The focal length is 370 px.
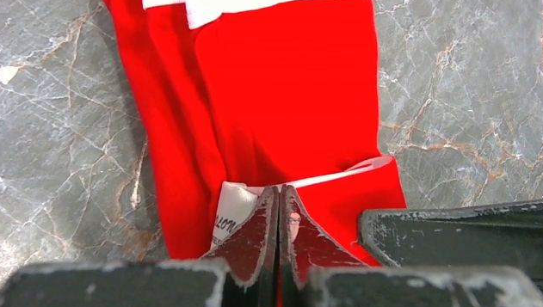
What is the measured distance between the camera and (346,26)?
168 millimetres

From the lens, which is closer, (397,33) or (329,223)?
(329,223)

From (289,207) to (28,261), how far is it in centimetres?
8.9

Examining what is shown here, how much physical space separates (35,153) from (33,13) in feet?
0.163

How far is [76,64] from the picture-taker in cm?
13.7

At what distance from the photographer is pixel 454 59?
0.221m

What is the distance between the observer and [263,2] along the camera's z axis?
0.153 m

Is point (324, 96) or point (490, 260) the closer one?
point (490, 260)

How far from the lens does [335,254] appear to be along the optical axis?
81 mm

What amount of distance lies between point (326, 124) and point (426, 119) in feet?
0.257

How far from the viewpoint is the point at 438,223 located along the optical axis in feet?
0.377

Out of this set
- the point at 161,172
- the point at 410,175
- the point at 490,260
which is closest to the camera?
the point at 490,260

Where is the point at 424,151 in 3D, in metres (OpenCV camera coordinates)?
(0.085, -0.001, 0.204)

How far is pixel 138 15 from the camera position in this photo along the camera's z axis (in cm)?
13.9

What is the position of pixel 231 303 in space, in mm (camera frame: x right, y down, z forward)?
(-4, 15, 38)

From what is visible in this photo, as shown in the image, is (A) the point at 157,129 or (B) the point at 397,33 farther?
(B) the point at 397,33

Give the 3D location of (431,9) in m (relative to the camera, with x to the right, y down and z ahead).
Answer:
(0.096, -0.086, 0.216)

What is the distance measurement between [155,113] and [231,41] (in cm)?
4.1

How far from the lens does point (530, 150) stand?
0.800ft

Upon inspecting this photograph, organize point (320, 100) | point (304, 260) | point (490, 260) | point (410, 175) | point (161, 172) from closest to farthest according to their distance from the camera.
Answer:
point (304, 260) → point (490, 260) → point (161, 172) → point (320, 100) → point (410, 175)

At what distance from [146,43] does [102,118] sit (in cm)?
3.2

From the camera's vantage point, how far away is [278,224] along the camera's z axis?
10.4 centimetres
